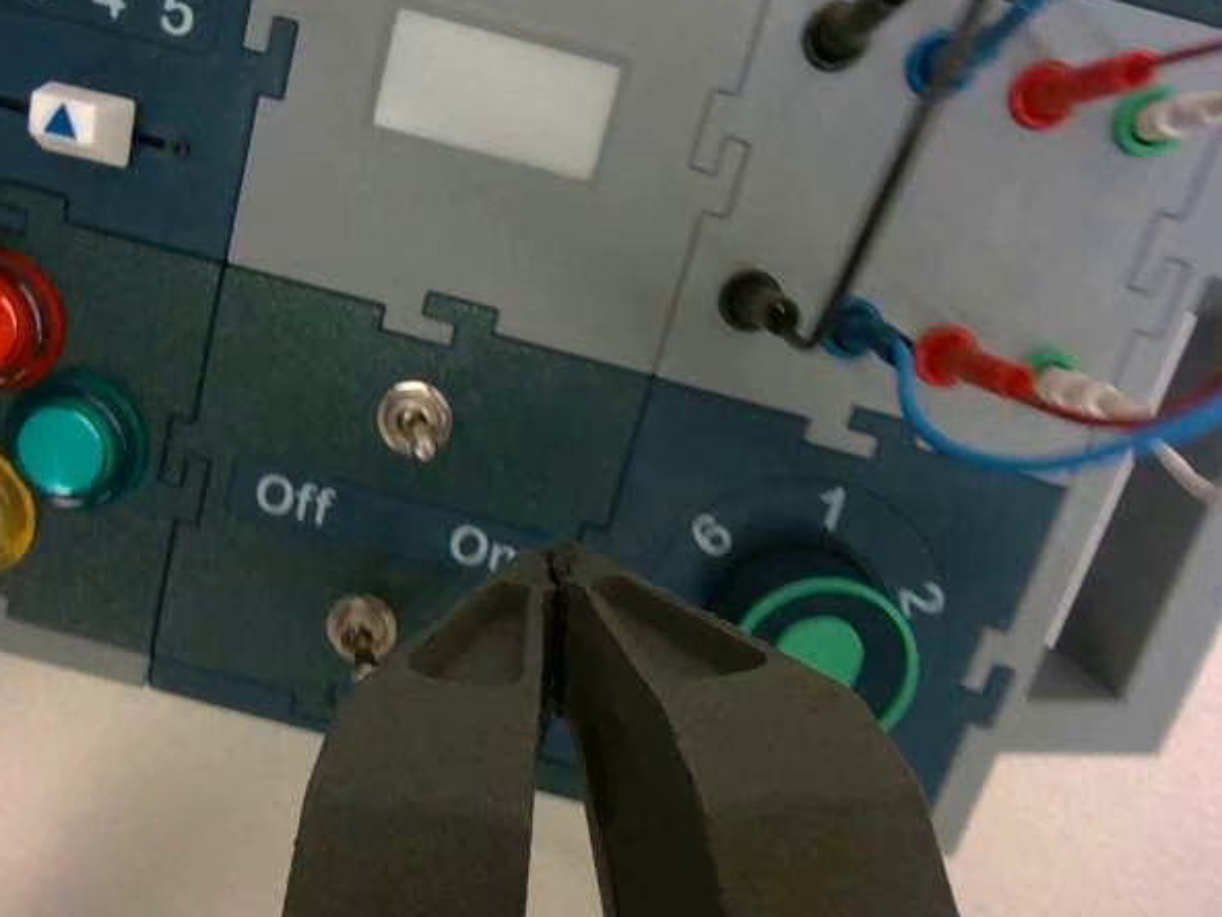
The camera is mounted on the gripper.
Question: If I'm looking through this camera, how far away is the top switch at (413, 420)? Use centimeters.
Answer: 20.3 cm

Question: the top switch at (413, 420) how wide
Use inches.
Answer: 0.7 in

